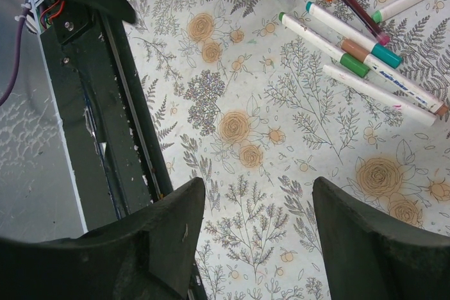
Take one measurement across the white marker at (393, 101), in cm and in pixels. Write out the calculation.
Physical size ≈ 12.1 cm
Edges: (324, 67), (434, 122)
Size in the image = √((434 - 324)² + (122 - 67)²) = 123 px
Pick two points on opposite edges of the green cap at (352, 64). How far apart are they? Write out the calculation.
Physical size ≈ 3.2 cm
Edges: (341, 56), (366, 73)
Size in the image = √((366 - 341)² + (73 - 56)²) = 30 px
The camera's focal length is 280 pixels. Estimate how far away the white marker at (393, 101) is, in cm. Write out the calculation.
Distance from the camera = focal length × physical size / size in the image = 280 × 12.1 / 123 = 27.5 cm
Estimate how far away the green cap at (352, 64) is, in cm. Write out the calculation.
Distance from the camera = focal length × physical size / size in the image = 280 × 3.2 / 30 = 29.9 cm
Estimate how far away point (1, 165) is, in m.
0.475
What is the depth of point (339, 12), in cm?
31.0
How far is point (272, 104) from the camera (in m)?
0.326
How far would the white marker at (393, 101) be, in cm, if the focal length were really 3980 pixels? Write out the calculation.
Distance from the camera = focal length × physical size / size in the image = 3980 × 12.1 / 123 = 391.5 cm
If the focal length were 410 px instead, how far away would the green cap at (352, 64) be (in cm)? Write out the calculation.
Distance from the camera = focal length × physical size / size in the image = 410 × 3.2 / 30 = 43.7 cm
